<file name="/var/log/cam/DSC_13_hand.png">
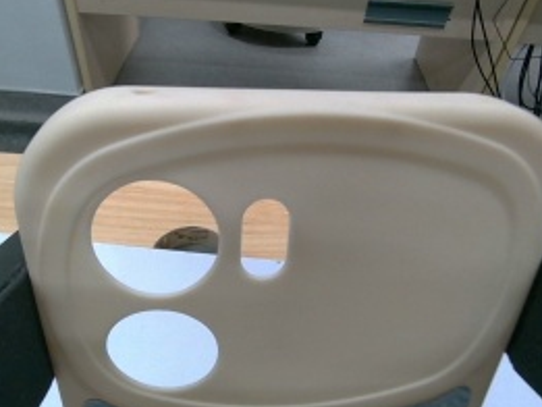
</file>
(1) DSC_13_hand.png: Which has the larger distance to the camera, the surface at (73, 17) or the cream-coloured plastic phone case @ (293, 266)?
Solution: The surface at (73, 17)
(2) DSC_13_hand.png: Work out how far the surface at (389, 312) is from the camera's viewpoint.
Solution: 7.6 cm
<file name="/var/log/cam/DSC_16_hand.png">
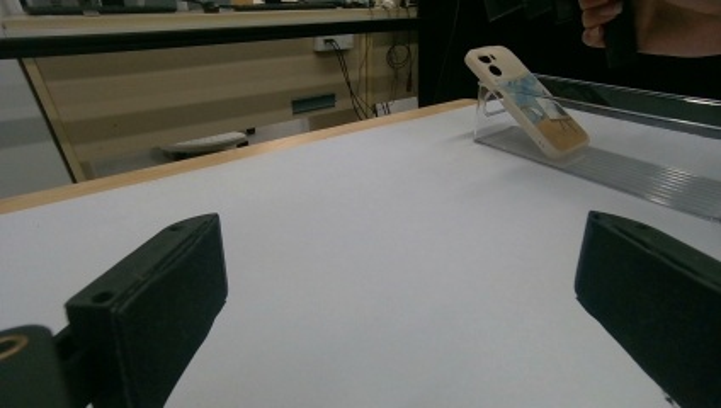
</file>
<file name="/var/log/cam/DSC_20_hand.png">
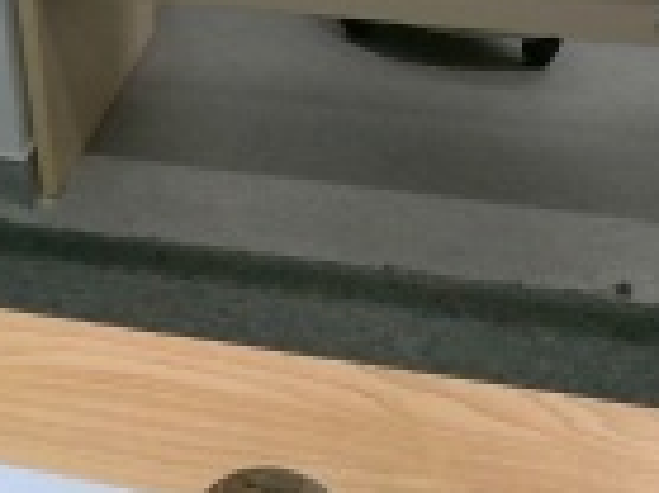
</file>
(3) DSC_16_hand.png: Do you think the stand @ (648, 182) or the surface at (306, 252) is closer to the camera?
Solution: The surface at (306, 252)
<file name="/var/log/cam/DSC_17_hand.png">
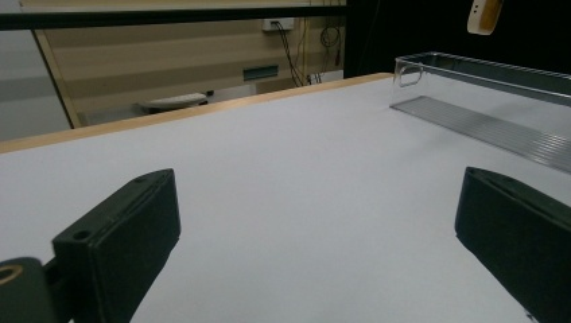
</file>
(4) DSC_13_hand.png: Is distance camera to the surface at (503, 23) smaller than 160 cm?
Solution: Yep
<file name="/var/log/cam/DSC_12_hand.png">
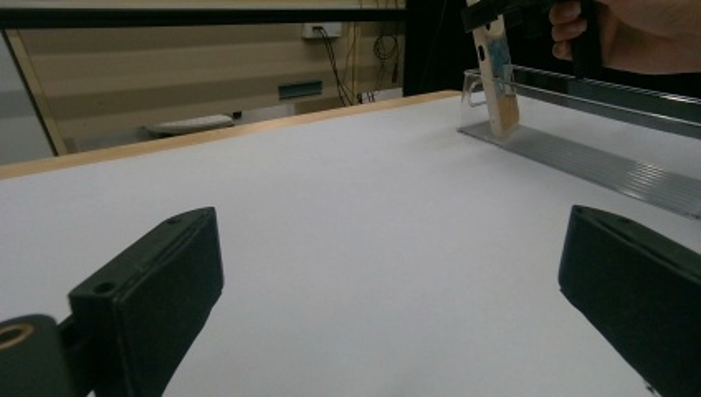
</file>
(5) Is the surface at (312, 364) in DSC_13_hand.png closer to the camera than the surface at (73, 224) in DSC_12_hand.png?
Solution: Yep
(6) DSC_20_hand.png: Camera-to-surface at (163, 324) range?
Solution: 134.8 cm
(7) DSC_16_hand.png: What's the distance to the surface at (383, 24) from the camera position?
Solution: 130.3 cm
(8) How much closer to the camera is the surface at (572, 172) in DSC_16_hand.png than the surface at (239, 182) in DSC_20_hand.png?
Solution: 125.7 cm
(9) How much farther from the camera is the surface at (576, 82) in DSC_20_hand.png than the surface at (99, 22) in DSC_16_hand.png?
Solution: 89.0 cm
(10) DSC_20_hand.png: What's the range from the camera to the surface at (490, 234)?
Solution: 156.0 cm
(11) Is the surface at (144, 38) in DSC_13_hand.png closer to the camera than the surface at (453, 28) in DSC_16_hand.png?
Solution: Nope
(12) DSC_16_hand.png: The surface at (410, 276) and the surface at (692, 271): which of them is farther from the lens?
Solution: The surface at (410, 276)
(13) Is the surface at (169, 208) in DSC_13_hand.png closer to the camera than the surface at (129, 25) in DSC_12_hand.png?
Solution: Yep
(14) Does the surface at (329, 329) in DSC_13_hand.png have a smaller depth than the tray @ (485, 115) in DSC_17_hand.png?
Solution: Yep
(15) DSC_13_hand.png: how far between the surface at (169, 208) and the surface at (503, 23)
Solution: 121.2 cm
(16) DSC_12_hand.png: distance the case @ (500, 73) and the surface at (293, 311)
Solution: 35.6 cm
